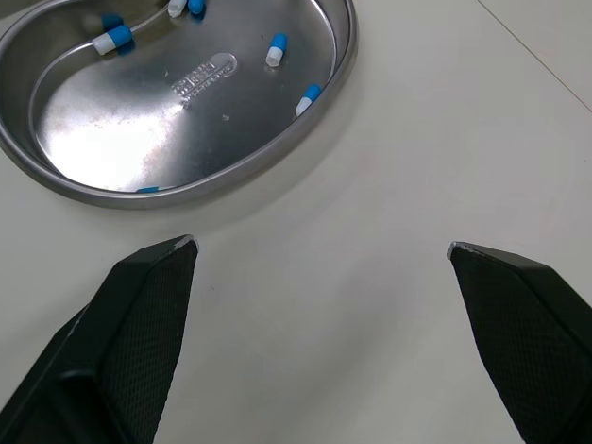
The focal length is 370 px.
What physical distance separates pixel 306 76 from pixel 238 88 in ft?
0.122

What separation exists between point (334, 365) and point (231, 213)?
80 millimetres

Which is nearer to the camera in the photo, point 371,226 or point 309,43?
point 371,226

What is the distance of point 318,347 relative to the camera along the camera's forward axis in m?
0.148

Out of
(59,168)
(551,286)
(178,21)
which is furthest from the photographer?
(178,21)

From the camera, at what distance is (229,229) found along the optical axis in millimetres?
167

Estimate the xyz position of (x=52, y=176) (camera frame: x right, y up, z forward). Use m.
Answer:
(-0.093, 0.017, 0.137)

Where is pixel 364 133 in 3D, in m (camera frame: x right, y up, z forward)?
(0.036, 0.047, 0.194)

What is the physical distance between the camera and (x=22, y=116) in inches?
6.14

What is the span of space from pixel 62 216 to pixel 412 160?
0.561ft

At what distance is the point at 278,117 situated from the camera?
0.612ft

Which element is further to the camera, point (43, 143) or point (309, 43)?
point (309, 43)

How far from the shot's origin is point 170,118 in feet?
0.588

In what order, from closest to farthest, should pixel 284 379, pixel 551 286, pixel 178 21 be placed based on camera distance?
pixel 551 286, pixel 284 379, pixel 178 21

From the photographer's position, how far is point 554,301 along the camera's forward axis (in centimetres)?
6.4

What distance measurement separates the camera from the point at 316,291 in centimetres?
16.1

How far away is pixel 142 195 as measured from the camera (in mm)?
141

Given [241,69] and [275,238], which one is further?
[241,69]

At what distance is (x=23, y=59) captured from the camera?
0.512 ft

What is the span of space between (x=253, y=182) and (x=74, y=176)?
0.079 m

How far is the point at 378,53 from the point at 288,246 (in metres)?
0.127

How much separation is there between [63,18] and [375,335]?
196 mm

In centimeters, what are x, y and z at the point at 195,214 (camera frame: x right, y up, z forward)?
(-4.5, 0.3, 16.4)
